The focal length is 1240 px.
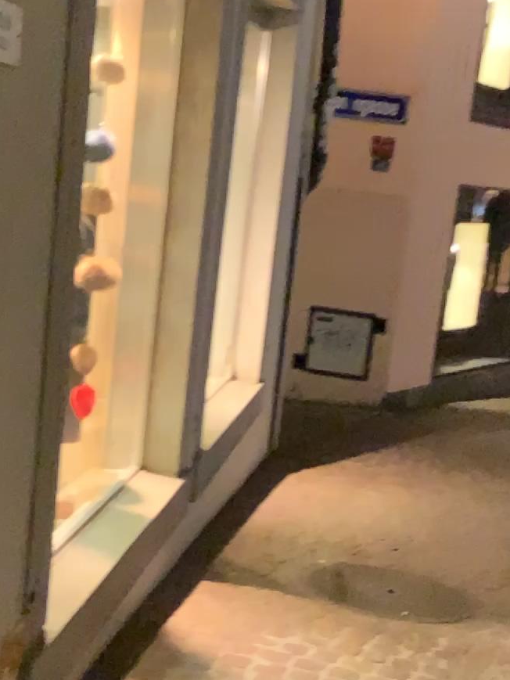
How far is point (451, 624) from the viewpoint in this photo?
14.5 ft

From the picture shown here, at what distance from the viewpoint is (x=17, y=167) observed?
2.37 metres

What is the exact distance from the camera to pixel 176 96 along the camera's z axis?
4388mm

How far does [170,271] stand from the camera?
4523 mm

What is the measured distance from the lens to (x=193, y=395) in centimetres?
464

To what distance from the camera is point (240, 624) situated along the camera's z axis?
410 cm

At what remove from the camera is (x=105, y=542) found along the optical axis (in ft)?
12.4

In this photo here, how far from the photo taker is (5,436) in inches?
98.7

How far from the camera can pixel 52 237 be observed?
2.65 metres
